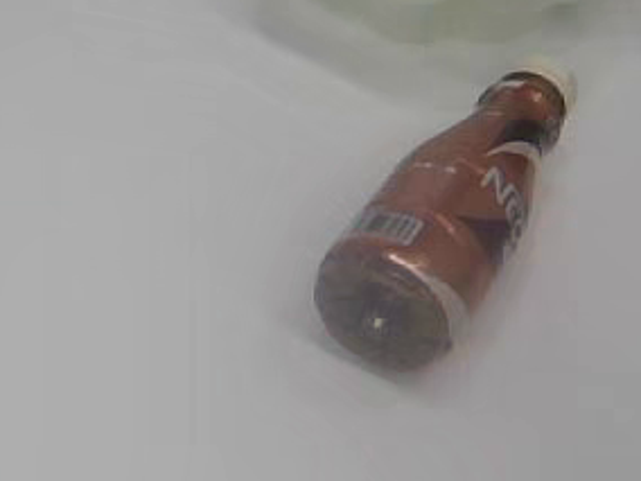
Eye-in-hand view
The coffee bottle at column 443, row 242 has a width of 5.3cm.
